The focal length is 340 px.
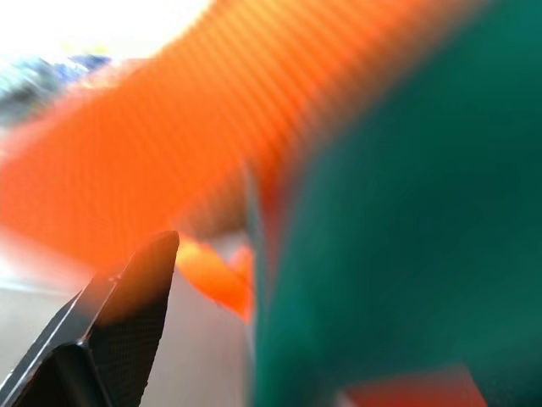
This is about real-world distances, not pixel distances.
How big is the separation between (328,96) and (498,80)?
0.116 feet

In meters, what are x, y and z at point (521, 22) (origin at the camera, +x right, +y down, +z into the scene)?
(0.061, -0.043, 0.079)

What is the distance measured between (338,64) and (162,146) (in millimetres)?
43

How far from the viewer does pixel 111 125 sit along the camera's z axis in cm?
7.2

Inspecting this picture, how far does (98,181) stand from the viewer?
71 millimetres

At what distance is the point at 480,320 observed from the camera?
64 mm

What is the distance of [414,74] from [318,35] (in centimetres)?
3.0

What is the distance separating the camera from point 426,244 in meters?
0.07

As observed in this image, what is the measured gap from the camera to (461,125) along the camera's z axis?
7.1 centimetres

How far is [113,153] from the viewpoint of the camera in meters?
0.07

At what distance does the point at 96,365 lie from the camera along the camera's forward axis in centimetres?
5.9

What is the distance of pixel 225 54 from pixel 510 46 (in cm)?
6.1

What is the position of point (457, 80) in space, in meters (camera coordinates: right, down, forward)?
(0.042, -0.027, 0.072)

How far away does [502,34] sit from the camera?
73 mm

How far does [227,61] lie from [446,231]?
5.8 centimetres

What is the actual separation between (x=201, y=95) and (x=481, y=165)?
0.06 meters

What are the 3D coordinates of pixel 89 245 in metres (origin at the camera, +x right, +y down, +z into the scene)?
(-0.037, 0.009, 0.070)

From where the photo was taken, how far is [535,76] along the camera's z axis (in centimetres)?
6.8
